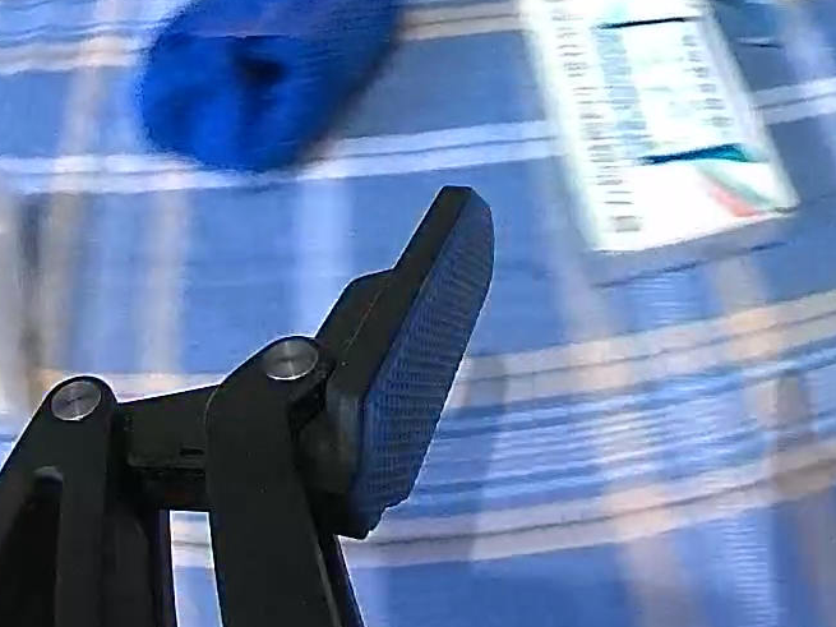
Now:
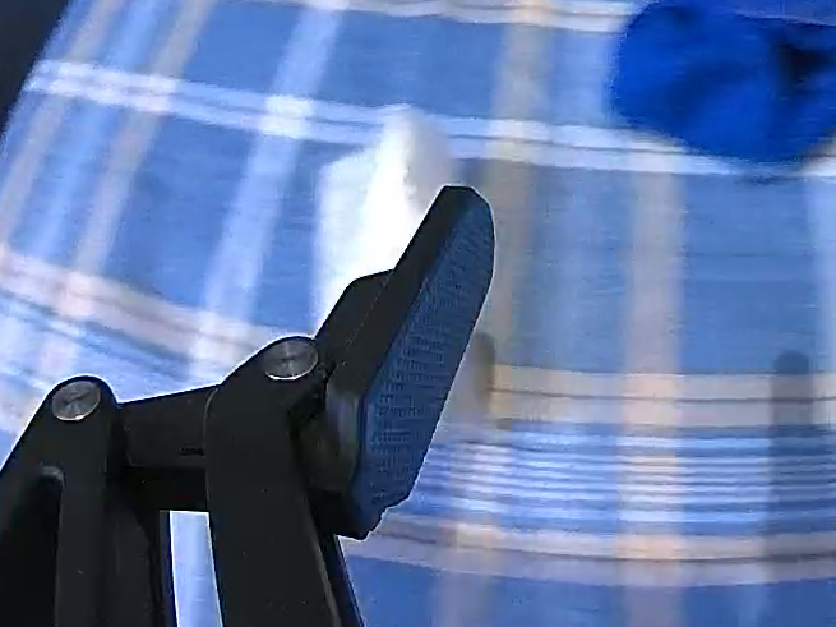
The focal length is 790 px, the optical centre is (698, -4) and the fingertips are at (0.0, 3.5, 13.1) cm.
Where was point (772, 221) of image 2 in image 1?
[265, 227]
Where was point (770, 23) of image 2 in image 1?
[228, 40]
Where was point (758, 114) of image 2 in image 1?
[231, 127]
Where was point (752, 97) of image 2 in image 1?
[224, 112]
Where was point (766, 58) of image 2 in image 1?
[228, 73]
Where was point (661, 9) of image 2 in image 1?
[166, 39]
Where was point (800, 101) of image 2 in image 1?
[263, 110]
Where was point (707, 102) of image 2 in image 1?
[196, 121]
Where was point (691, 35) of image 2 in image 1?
[182, 60]
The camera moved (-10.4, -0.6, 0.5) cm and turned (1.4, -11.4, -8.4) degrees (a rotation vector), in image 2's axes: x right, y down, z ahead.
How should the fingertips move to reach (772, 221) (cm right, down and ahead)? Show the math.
Same point in image 1: (265, 227)
Lens distortion: too large to triangulate
Depth by eye ≈ 19.4 cm
Right of the camera ≈ 1.9 cm
Down from the camera ≈ 5.7 cm
Offset = (right, down, depth) - fingertips = (1.9, 5.7, 19.4) - (0.0, 3.5, 13.1) = (1.9, 2.2, 6.3) cm
Between the fingers? no
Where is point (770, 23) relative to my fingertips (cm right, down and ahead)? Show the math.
Same point in image 1: (228, 40)
Lens distortion: too large to triangulate
Depth by eye ≈ 19.8 cm
Right of the camera = (x - centre x) * depth / focal length = (770 - 698) * 19.8 / 790 = 1.8 cm
Down from the camera = (y - centre y) * depth / focal length = (23 - (-4)) * 19.8 / 790 = 0.7 cm
Offset = (right, down, depth) - fingertips = (1.8, 0.7, 19.8) - (0.0, 3.5, 13.1) = (1.8, -2.8, 6.7) cm
Between the fingers? no
